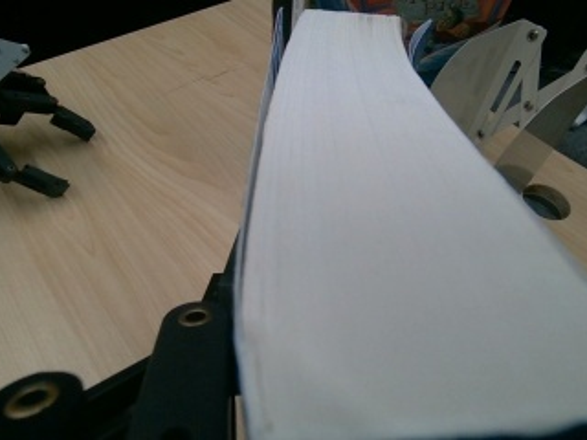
the surface at (57, 156) depth estimate:
421 mm.
depth order the surface at (248, 162) vs the surface at (26, 261) - farther:
The surface at (248, 162).
range to the surface at (197, 169):
420 mm.
range the surface at (173, 59) to the surface at (26, 261):
322 mm.
depth of the surface at (121, 319):
319 mm.
the surface at (230, 121) depth (from camera):
466 mm.
estimated depth of the surface at (173, 59):
535 mm.
the surface at (197, 169) to the surface at (121, 319) dist:
170 mm.
